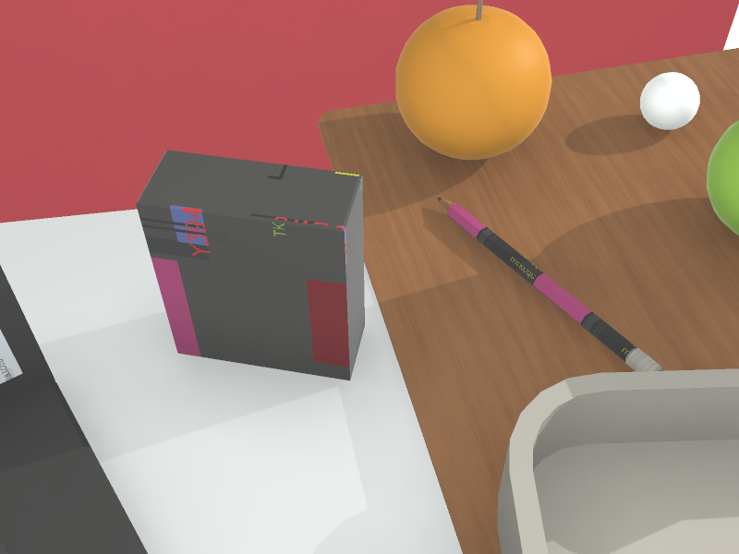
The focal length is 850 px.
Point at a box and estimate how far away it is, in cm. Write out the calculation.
Position in the image: (259, 260)
Edges: (149, 251), (363, 278)
Apparent span = √((363 − 149)² + (278 − 251)²) = 216 px
True span ≈ 7.7 cm
Depth = focal length × true span ÷ apparent span = 850 × 7.7 ÷ 216 = 30.3 cm
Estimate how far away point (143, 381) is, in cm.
33.3
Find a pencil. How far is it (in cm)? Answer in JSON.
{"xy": [551, 290], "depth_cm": 35.4}
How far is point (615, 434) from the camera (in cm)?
30.4
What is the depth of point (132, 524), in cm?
28.2
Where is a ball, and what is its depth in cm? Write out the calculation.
Position in the image: (670, 101)
Edges: (640, 101), (698, 101)
Apparent span = 698 − 640 = 58 px
True span ≈ 2.7 cm
Depth = focal length × true span ÷ apparent span = 850 × 2.7 ÷ 58 = 39.6 cm
